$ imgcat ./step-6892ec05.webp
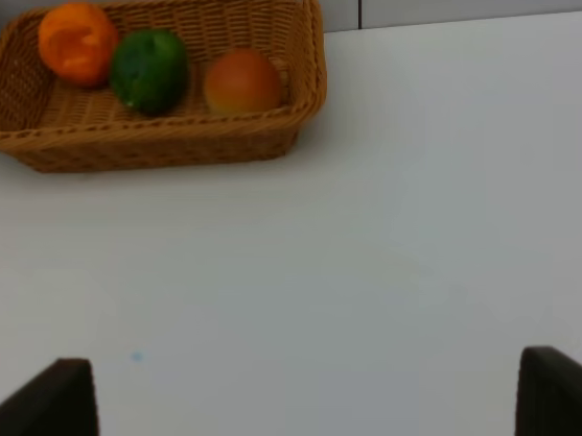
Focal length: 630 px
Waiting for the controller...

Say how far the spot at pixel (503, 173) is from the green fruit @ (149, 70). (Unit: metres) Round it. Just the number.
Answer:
0.30
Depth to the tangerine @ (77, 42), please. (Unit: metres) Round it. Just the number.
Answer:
0.56
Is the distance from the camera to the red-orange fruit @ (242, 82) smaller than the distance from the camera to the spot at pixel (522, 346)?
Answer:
no
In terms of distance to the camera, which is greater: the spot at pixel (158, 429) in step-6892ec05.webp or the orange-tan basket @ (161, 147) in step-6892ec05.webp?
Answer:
orange-tan basket @ (161, 147) in step-6892ec05.webp
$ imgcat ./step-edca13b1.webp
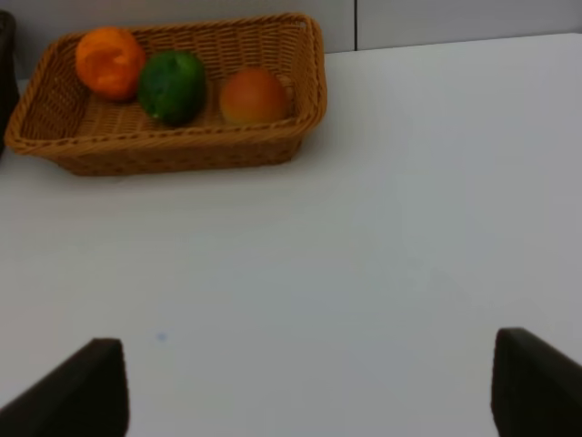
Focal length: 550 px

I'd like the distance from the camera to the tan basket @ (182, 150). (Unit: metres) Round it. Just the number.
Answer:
0.50
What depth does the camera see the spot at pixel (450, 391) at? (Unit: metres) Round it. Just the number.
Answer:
0.37
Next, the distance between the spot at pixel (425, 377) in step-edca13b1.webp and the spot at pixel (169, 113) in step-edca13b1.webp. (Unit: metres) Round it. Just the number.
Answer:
0.34
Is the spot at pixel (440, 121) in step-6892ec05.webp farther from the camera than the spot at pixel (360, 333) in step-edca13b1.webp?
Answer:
yes
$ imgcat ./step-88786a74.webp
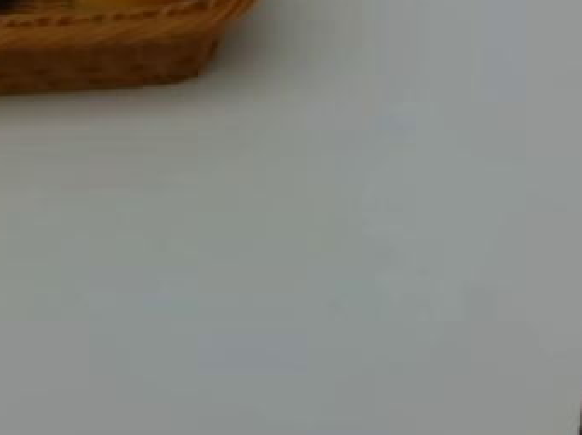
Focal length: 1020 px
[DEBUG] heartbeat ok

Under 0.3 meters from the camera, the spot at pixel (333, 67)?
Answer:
no
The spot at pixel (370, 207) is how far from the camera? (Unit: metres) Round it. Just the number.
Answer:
0.47
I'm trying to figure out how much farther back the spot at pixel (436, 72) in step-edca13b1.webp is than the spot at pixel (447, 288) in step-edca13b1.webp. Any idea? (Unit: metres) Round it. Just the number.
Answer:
0.18
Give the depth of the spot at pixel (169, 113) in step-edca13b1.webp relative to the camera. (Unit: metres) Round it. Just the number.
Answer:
0.54
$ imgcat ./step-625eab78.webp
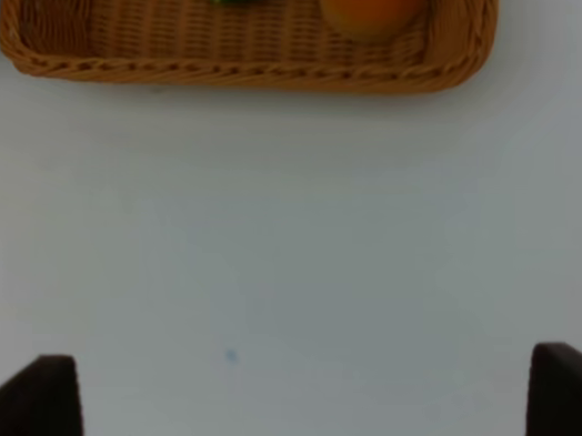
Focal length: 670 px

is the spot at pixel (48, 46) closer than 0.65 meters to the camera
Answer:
yes
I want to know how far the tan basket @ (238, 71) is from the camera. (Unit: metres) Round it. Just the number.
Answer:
0.38
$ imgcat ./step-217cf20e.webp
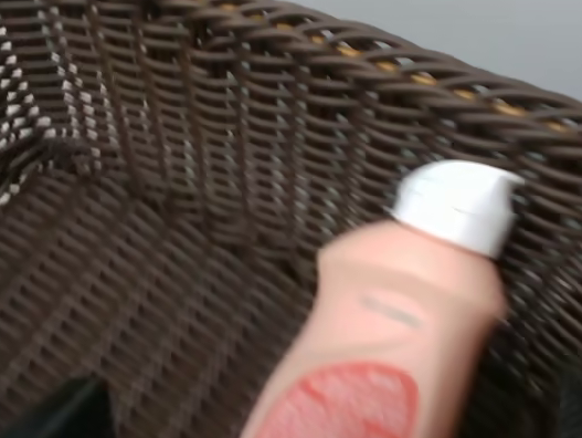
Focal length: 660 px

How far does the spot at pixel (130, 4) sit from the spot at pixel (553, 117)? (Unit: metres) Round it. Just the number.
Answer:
0.14
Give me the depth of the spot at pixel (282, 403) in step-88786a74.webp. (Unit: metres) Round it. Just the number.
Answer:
0.41
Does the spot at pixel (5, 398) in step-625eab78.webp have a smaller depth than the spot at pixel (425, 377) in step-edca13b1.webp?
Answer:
yes
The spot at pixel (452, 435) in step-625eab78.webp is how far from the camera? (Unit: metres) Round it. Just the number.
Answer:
0.39
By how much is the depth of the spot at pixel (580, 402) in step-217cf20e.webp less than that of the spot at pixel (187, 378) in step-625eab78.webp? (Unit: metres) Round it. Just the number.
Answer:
0.31
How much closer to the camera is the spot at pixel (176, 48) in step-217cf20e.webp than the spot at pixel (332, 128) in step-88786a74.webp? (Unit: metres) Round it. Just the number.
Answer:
0.28
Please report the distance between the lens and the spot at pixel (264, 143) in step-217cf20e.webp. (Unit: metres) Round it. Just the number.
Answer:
0.24
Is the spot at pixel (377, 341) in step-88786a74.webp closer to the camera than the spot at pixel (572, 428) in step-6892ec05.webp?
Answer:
no
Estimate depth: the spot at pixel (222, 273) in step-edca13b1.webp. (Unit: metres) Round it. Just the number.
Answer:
0.46
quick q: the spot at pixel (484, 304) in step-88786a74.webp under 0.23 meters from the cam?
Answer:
no
